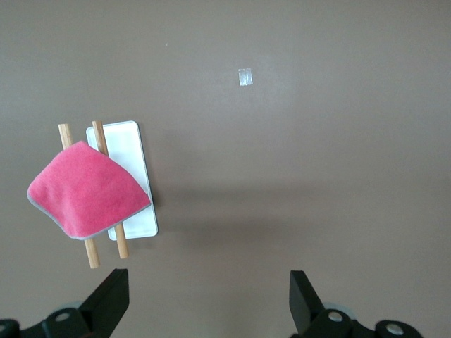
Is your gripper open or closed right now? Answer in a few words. It's open.
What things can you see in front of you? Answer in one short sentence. I see a pink cloth, two wooden sticks, a white rounded rectangular object and a small pale square on a grey-brown surface.
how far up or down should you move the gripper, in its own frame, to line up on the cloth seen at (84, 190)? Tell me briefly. Jog 1.1 cm up.
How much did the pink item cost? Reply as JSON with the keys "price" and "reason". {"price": null, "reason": "The photo can't show what it cost."}
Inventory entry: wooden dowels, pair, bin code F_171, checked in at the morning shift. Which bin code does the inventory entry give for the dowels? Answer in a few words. Bin code F_171.
